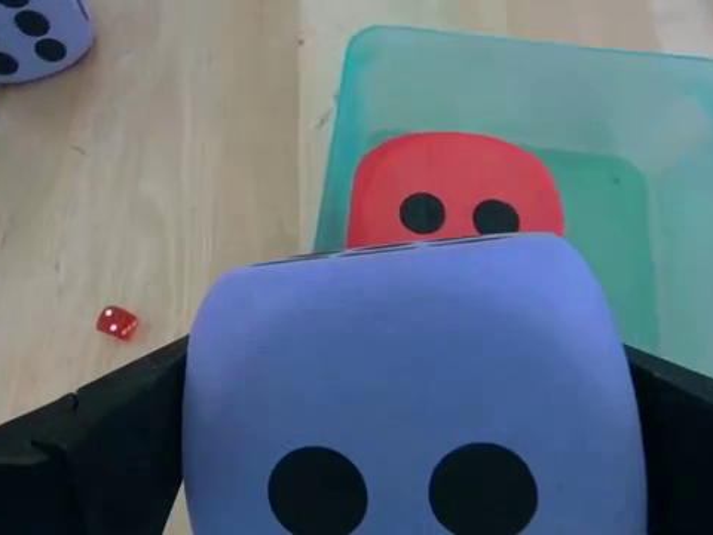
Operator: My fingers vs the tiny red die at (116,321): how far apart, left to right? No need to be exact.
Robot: Left 5 inches.
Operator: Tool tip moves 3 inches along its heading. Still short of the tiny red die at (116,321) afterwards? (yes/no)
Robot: Yes.
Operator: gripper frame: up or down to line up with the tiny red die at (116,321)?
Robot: Down.
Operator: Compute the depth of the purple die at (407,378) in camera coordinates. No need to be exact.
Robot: 3 inches.
